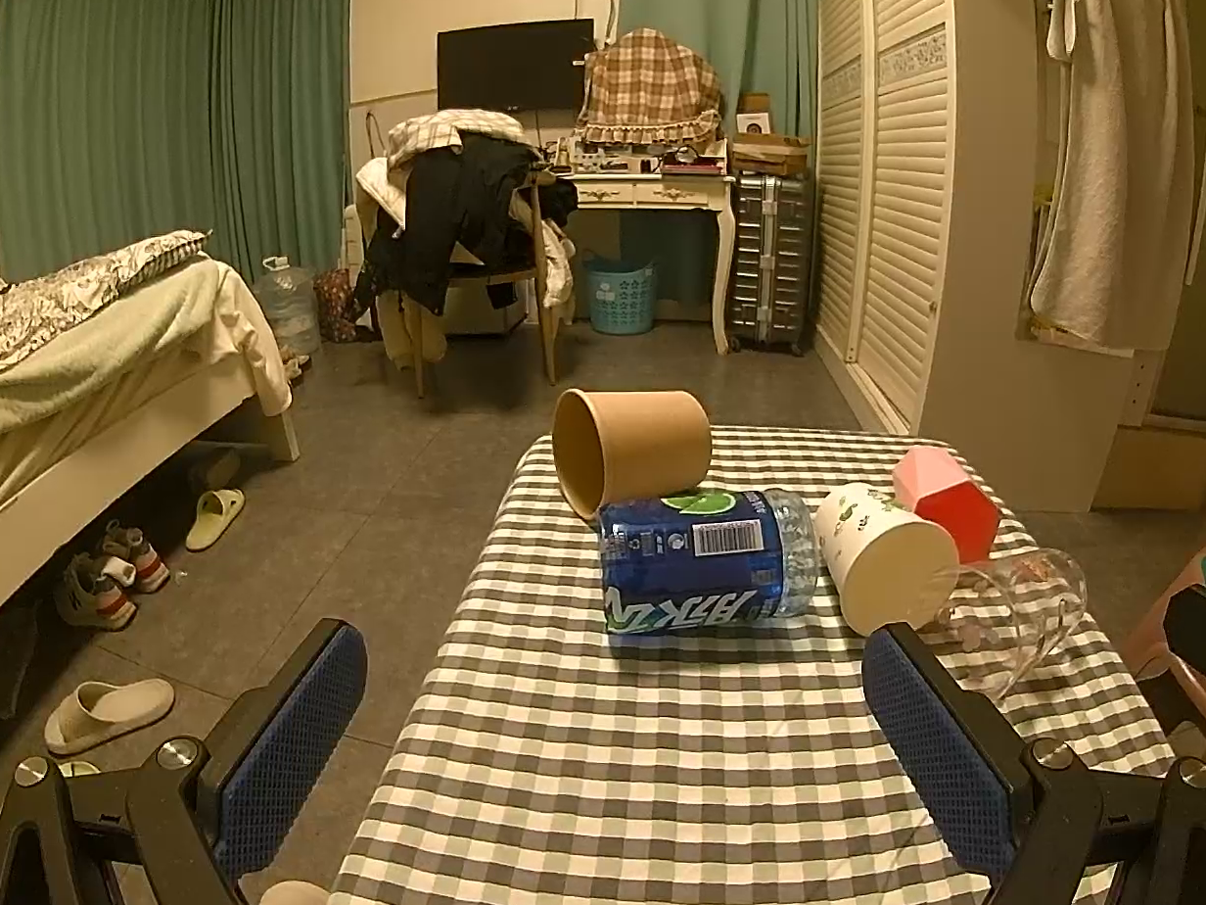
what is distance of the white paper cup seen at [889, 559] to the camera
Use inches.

11.2 in.

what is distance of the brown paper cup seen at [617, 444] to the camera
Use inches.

15.0 in.

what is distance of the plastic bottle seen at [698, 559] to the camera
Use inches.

11.3 in.

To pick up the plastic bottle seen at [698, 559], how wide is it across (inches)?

2.8 in.

